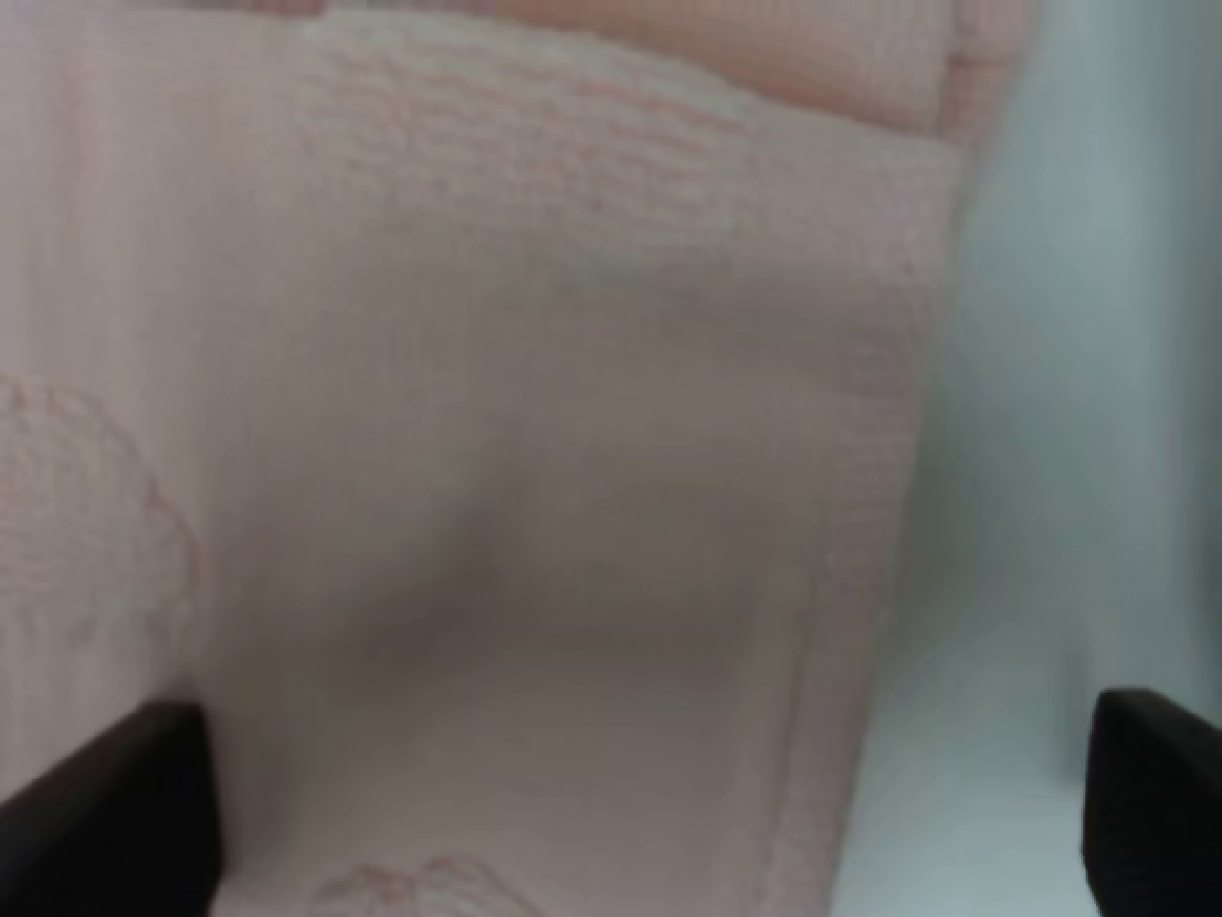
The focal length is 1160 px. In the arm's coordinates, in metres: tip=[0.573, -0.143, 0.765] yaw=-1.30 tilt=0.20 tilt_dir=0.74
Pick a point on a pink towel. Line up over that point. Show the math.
Pink towel: pixel (518, 423)
Spot straight below the gripper: (639, 752)
Offset right in the picture ≈ -0.012 m
Offset up in the picture ≈ 0.035 m
Picture right, in the arm's axes = (cos(yaw), sin(yaw)) = (cos(-1.30), sin(-1.30)) = (0.267, -0.964)
Picture up, in the arm's axes = (-sin(yaw), cos(yaw)) = (0.964, 0.267)
Move = offset right · picture right + offset up · picture up = -0.012 · (0.267, -0.964) + 0.035 · (0.964, 0.267) = (0.031, 0.021) m
New position = tip + move = (0.573, -0.143) + (0.031, 0.021) = (0.604, -0.122) m
Length of the move = √(0.031² + 0.021²) = 0.037 m
Lined up before moving (within 0.02 m)? 0.037 ≥ 0.02, so no
